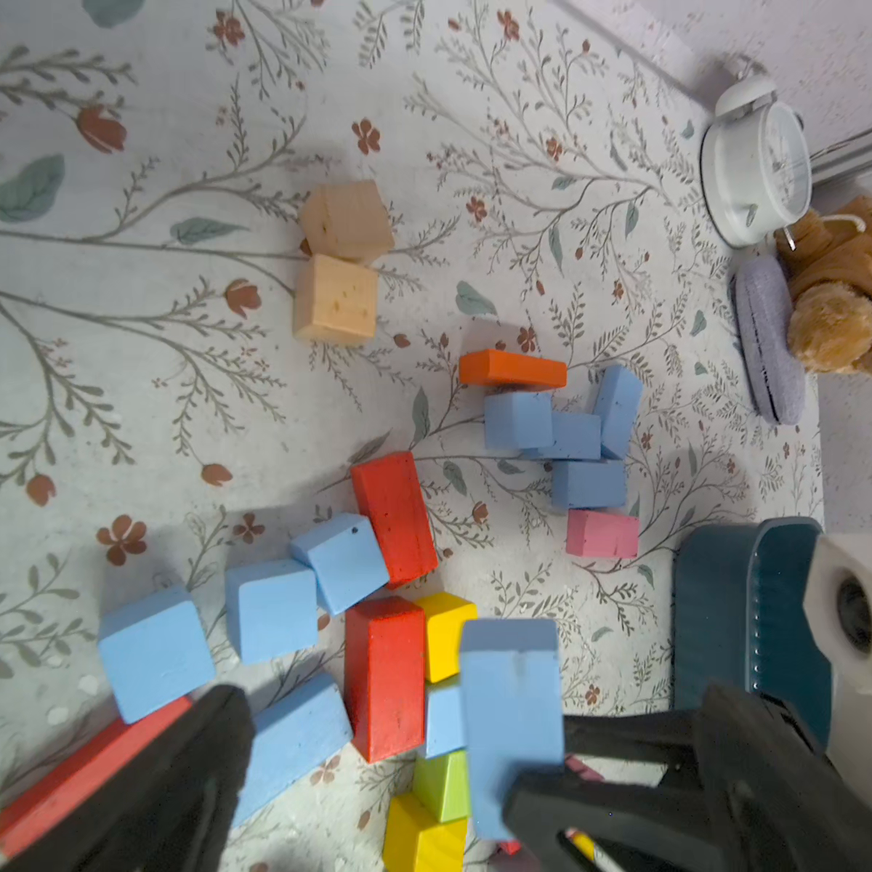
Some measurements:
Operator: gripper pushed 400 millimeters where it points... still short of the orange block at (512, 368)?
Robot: No
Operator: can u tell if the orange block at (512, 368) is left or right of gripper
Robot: Right
